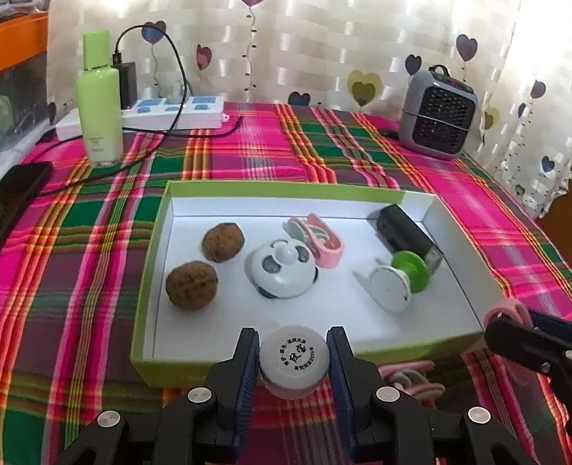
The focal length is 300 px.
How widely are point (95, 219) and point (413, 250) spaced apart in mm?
267

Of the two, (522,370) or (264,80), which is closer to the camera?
(522,370)

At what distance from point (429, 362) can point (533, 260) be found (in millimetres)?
253

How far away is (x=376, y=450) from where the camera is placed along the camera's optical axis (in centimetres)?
5.9

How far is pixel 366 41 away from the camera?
47.5 cm

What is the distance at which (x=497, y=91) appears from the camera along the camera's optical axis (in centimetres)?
52.8

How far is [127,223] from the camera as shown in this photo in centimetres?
22.8

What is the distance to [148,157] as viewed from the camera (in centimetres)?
31.4

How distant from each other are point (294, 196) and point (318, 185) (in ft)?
0.07

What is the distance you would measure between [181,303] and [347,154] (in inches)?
11.55

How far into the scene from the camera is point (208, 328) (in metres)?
0.17

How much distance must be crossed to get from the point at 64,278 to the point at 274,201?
178mm

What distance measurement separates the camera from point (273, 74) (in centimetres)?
48.7

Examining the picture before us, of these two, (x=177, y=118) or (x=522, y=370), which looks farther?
(x=177, y=118)

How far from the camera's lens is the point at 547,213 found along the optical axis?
741 millimetres

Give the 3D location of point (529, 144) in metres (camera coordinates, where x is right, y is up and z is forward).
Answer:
(0.720, 0.284, 0.668)

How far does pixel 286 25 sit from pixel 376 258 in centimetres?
42.3

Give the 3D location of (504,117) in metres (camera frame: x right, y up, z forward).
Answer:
(0.532, 0.299, 0.570)

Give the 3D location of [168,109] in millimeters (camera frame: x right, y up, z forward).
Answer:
(-158, 168, 367)

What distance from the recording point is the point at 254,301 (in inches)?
7.54

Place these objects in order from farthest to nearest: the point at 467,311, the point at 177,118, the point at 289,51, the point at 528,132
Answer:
the point at 528,132 → the point at 289,51 → the point at 177,118 → the point at 467,311

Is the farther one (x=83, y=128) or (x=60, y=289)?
(x=83, y=128)

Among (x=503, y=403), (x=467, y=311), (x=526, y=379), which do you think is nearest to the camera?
(x=526, y=379)
